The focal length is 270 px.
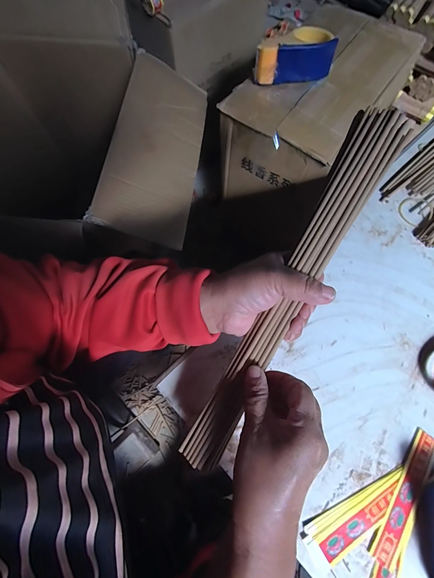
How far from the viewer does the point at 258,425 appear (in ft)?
0.670

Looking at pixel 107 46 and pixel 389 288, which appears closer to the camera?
pixel 389 288

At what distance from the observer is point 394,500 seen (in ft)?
0.936

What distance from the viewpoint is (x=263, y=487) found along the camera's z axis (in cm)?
18.0

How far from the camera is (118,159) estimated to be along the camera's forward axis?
1.484 ft

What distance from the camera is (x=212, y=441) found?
25.0 centimetres

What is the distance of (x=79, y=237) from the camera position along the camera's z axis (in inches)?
16.54

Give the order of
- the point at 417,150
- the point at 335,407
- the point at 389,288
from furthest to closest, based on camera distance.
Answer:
the point at 417,150, the point at 389,288, the point at 335,407

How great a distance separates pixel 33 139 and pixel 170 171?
17.23 inches

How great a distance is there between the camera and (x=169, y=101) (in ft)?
1.716

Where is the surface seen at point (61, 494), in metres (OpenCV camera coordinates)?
(-0.103, 0.137, 0.177)

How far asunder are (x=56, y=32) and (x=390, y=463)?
2.988ft

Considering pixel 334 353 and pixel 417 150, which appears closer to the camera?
pixel 334 353

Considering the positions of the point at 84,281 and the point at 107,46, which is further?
the point at 107,46

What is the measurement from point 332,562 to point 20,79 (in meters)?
0.970

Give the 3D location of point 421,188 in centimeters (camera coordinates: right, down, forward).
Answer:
(31.8, -15.7, 41.3)

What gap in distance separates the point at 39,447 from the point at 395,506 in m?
0.351

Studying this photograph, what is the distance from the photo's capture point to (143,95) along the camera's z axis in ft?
1.614

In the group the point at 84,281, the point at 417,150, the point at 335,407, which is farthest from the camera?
the point at 417,150

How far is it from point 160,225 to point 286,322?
0.312 meters

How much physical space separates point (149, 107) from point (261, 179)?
0.272 meters

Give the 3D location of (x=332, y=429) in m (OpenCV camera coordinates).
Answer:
(0.135, 0.164, 0.312)

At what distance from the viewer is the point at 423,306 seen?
35.6 cm
